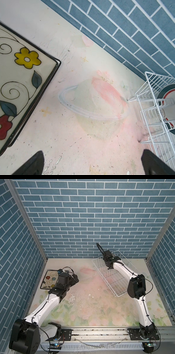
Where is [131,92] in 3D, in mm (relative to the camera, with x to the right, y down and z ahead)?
(193, 24, 429)

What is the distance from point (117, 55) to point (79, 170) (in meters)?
0.45

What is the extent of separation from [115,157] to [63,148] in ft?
0.52

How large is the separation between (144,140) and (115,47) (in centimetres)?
38.1

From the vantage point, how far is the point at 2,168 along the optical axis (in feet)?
0.57

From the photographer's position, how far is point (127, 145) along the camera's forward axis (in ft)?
1.02

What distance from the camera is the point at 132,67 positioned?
0.52 metres

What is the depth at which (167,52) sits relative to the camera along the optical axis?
414mm

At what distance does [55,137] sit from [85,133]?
3.08 inches

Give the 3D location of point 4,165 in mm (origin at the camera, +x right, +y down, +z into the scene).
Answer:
(-149, 132, 178)

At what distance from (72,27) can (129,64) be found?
31.3 cm

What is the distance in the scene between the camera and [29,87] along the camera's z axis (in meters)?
0.21

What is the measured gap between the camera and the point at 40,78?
233 millimetres

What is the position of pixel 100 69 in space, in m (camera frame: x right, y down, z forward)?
(0.051, -0.061, 0.394)

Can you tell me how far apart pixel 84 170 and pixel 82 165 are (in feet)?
0.04

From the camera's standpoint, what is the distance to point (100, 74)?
382 mm

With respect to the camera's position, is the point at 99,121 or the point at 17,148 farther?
the point at 99,121

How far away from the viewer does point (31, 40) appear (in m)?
0.31

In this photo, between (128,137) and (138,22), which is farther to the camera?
(138,22)

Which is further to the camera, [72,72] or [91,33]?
[91,33]

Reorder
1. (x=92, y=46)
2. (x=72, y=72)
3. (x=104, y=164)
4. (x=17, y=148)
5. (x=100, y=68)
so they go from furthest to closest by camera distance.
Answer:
(x=92, y=46) → (x=100, y=68) → (x=72, y=72) → (x=104, y=164) → (x=17, y=148)

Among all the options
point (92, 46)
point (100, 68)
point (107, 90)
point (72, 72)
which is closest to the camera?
point (72, 72)

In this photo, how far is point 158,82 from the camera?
21.04 inches
